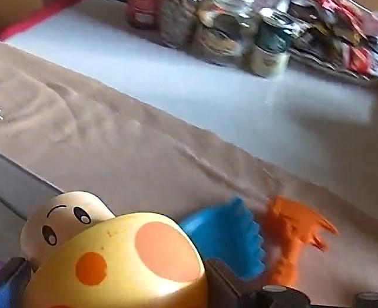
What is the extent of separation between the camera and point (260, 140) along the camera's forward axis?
1.831 ft

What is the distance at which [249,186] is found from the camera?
0.495 m

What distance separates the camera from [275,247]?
434 mm

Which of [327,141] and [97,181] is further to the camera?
[327,141]

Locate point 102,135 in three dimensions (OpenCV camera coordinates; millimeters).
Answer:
(-103, -23, 520)

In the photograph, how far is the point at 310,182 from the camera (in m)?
0.515

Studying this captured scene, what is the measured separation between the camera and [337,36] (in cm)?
67.7

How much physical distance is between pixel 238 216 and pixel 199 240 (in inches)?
1.81

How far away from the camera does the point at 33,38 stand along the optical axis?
26.00 inches

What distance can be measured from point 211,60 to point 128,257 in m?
0.585

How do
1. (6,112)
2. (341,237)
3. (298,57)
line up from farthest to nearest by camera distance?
(298,57) > (6,112) > (341,237)

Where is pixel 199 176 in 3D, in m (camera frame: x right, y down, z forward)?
(0.012, 0.025, 0.495)

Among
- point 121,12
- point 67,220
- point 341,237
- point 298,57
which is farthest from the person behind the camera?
point 121,12

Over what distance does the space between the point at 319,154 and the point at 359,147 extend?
0.071m

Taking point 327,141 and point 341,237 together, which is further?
point 327,141

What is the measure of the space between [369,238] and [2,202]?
39.2 centimetres

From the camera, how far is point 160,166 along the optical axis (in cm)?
49.9

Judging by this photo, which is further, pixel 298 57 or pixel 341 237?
pixel 298 57

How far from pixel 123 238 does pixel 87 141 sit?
0.415 meters

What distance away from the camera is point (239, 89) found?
629 mm

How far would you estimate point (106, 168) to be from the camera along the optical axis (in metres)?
0.483

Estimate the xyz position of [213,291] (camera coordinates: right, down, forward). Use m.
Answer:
(0.007, 0.037, 0.117)

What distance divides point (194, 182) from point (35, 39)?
37.3 cm
